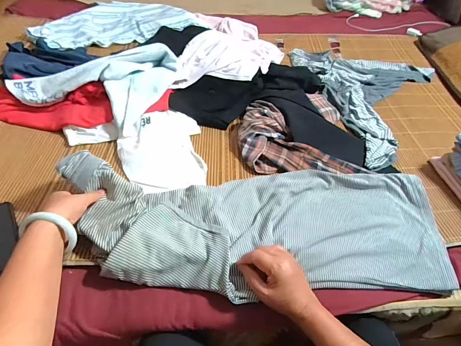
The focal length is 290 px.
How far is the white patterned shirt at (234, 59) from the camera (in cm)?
86.3
